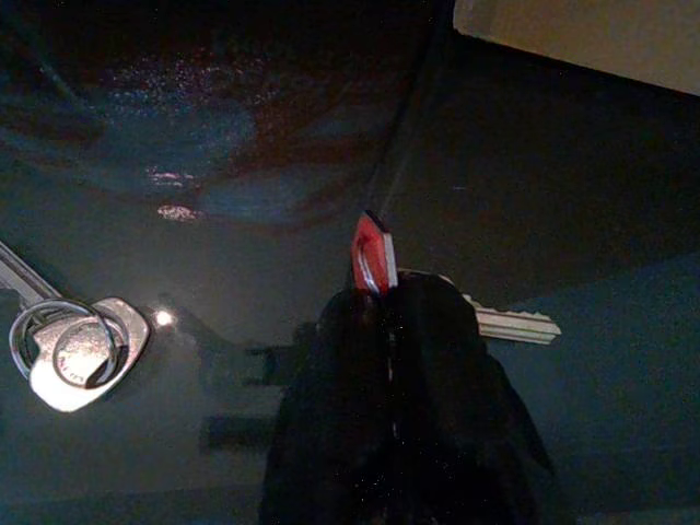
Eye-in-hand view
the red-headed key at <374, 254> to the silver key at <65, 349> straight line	82 mm
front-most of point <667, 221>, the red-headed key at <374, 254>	the red-headed key at <374, 254>
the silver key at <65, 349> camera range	112 mm
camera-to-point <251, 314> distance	120 mm
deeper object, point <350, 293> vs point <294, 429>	point <350, 293>
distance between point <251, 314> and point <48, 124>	82 mm
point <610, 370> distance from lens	125 mm
